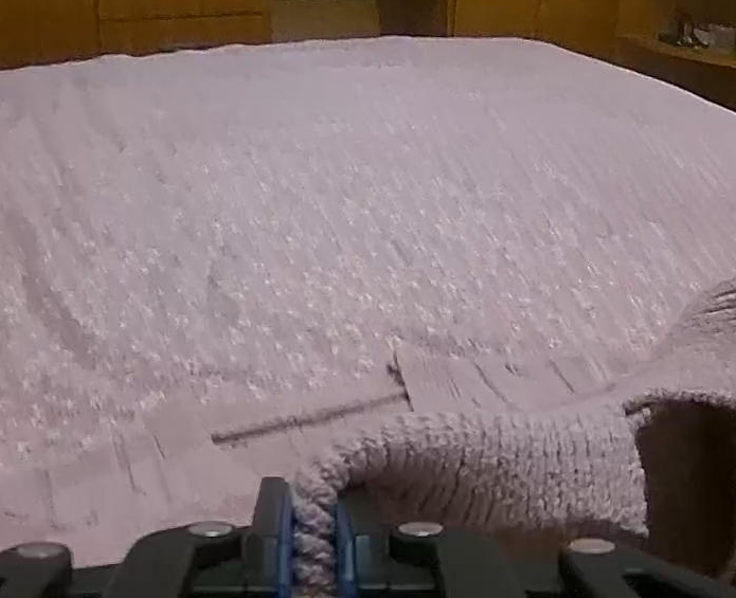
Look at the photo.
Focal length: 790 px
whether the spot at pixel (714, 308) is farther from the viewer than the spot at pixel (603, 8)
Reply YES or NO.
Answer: NO
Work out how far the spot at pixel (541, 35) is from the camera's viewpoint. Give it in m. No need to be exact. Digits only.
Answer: 2.6
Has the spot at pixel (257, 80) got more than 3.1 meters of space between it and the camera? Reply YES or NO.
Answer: NO
